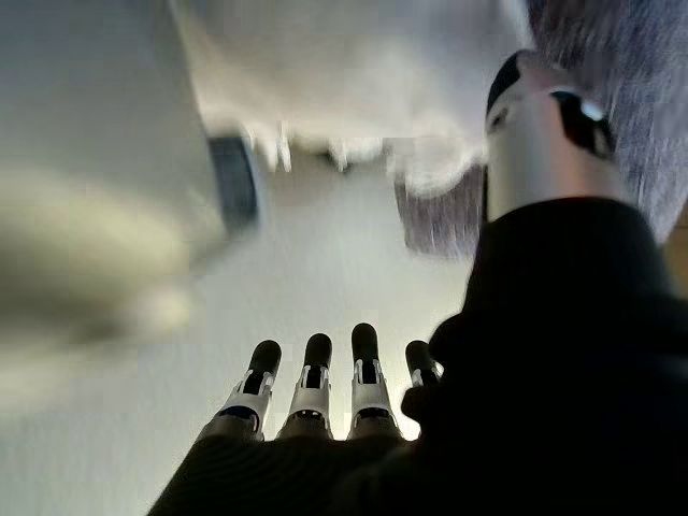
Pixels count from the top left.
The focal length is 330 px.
> Depth comparison between the point at 252,395 and the point at 617,82: which is farther?
point at 617,82
> Determine whether the point at 626,87 is located at a distance greater than 6 cm from the camera. Yes or no?
Yes.
> Which one is closer to the lens, the point at 369,344 or the point at 364,391, in this image?
point at 364,391
> Depth estimate for the point at 630,25, please. Measure in cm. Number only.
13.0
> I'd like to know the distance between the point at 363,343 and the point at 626,87. Measure in cm. Number only.
15.4
> The point at 363,343 is less than 30 cm from camera, true? Yes or no?
Yes.
> I need the actual distance from the point at 369,344 to the point at 617,82, not the on-screen one. Measure in cm. Number only.
15.2
